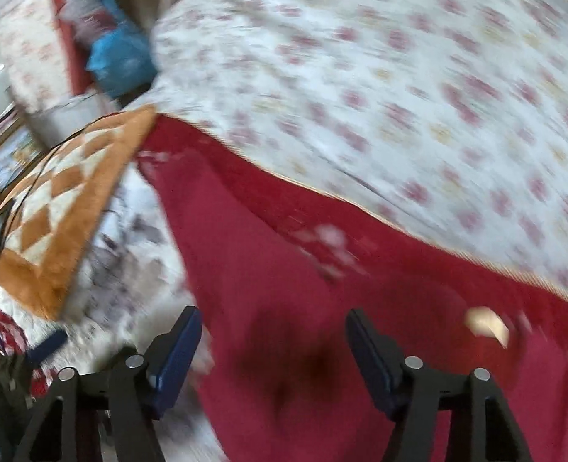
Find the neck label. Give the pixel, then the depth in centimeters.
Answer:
[485,322], 18.0 centimeters

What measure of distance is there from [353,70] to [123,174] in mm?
354

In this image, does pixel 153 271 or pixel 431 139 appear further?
pixel 153 271

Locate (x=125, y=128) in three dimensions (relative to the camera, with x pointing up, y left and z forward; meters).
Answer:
(0.180, 0.267, 0.350)

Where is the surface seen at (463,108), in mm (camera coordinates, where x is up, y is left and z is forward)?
(145, -211, 218)

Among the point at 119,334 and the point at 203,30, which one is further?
the point at 203,30

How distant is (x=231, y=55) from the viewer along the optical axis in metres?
0.37

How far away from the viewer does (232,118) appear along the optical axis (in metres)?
0.40

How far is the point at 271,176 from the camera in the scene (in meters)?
0.38

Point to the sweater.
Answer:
(277, 268)

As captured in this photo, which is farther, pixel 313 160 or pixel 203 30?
pixel 203 30

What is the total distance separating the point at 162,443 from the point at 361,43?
497 millimetres

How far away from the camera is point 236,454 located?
0.12m

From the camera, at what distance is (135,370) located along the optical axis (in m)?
0.06

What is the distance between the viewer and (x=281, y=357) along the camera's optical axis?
0.536 ft

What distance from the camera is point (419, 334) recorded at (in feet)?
0.57

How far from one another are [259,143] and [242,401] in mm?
347

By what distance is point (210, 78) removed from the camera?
1.326 ft

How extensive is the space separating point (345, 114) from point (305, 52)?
12.7cm
